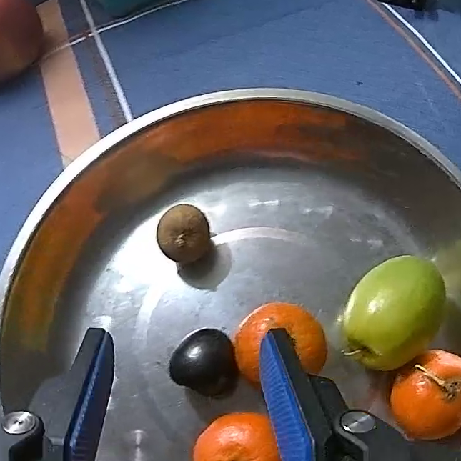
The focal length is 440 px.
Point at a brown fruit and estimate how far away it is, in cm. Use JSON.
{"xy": [184, 232], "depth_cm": 19.4}
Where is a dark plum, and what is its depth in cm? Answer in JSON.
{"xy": [204, 361], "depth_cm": 17.0}
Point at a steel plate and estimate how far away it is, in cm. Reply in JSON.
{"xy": [454, 180], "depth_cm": 16.8}
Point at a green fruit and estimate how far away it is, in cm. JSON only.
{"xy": [394, 311], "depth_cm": 14.8}
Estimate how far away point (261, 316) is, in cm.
16.8
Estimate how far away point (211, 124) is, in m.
0.214
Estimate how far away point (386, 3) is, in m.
0.264
